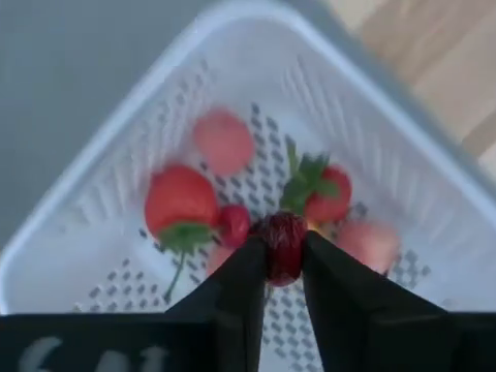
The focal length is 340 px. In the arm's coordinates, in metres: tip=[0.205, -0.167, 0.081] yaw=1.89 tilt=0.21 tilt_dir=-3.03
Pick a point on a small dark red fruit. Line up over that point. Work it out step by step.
Small dark red fruit: pixel (280, 243)
Going straight down, the gripper lands at: (281, 247)
Offset right in the picture ≈ -0.001 m
Offset up in the picture ≈ 0.003 m
Picture right, in the arm's axes = (cos(yaw), sin(yaw)) = (cos(1.89), sin(1.89)) = (-0.314, 0.949)
Picture up, in the arm's axes = (-sin(yaw), cos(yaw)) = (-0.949, -0.314)
Move = offset right × picture right + offset up × picture up = -0.001 × (-0.314, 0.949) + 0.003 × (-0.949, -0.314) = (-0.003, -0.002) m
Goal = tip + move = (0.205, -0.167) + (-0.003, -0.002) = (0.202, -0.169) m
Length of the move = √((-0.003)² + (-0.002)²) = 0.004 m
Lined up already (within 0.02 m)? 0.004 < 0.02, so yes
